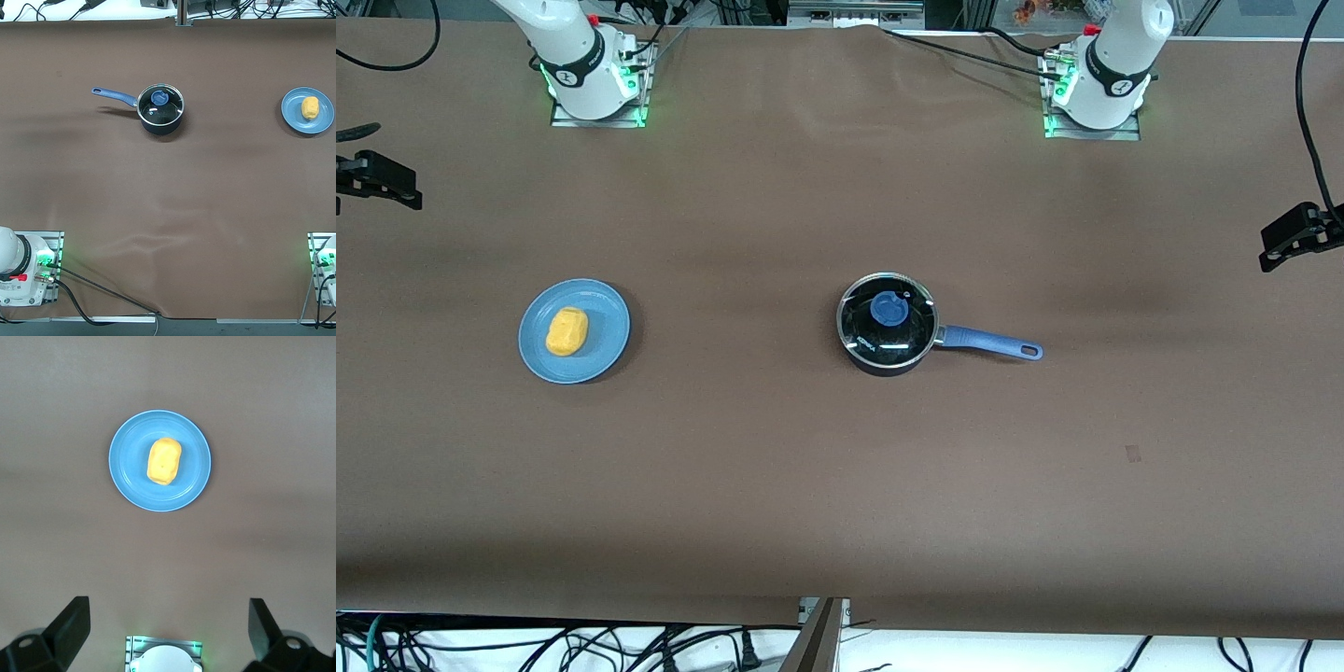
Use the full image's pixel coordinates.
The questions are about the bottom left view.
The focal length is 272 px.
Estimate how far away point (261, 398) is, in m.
0.514
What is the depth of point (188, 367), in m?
0.498
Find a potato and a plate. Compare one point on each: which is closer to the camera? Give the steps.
Potato: at (164, 461), depth ≈ 49.9 cm
Plate: at (129, 472), depth ≈ 55.1 cm
Depths: 49.9 < 55.1
Answer: potato
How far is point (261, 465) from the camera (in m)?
0.552
